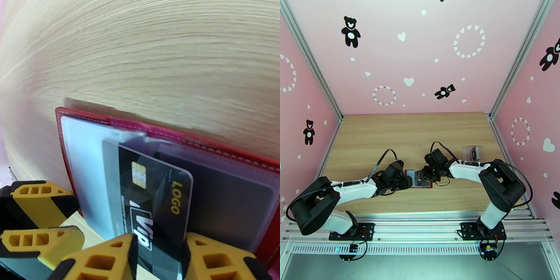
How far is the black VIP credit card at pixel (x=154, y=202) from where the fingertips are?
A) 50 mm B) 217 mm C) 104 mm D) 24 mm
Answer: D) 24 mm
